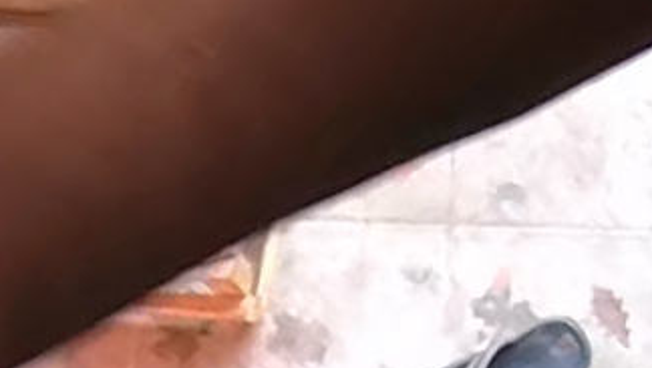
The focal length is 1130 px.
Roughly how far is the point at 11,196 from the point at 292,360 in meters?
1.259

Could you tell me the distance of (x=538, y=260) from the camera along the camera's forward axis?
1.464 m

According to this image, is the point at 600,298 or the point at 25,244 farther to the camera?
the point at 600,298

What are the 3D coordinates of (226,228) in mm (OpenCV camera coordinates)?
(-21, 9, 252)

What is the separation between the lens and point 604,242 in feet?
4.794

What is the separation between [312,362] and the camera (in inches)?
58.00

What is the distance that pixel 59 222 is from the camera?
23.2 cm

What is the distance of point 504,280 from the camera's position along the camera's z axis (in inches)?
57.97

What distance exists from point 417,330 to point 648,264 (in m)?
0.316

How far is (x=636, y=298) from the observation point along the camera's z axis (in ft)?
4.763

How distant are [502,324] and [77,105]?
1.272 metres

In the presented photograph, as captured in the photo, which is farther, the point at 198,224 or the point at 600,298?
the point at 600,298

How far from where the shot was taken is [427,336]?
4.838 ft

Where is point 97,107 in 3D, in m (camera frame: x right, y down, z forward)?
(-0.046, -0.016, 0.239)

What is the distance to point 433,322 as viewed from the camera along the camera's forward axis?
58.20 inches

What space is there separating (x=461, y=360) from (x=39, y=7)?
0.762 m

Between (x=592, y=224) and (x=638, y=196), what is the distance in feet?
0.248

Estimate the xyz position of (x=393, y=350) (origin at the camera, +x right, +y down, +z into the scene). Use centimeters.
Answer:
(8.8, 21.4, 147.4)

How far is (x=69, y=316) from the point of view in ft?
0.780
